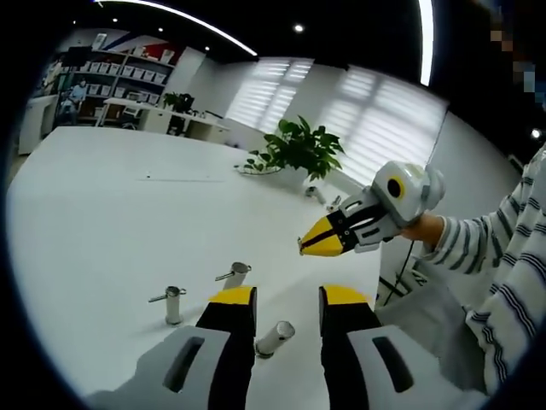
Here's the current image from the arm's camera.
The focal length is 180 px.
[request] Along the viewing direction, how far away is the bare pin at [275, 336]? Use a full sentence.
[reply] The estimated depth of the bare pin at [275, 336] from the camera is 14 centimeters.
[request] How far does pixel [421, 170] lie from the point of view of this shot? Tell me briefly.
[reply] Measured from the camera, pixel [421, 170] is 17 centimeters away.
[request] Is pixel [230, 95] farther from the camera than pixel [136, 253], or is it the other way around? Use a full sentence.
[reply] Between pixel [230, 95] and pixel [136, 253], the object deeper in the scene is pixel [230, 95].
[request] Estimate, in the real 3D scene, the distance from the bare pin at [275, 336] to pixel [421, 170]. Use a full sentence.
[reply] The 3D distance between the bare pin at [275, 336] and pixel [421, 170] comes to 24 centimeters.
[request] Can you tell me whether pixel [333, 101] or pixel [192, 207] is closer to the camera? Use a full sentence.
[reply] When pixel [333, 101] and pixel [192, 207] are compared by distance to the camera, the closer is pixel [192, 207].
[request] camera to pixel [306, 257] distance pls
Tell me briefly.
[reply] Along the camera's viewing axis, pixel [306, 257] is 41 centimeters out.
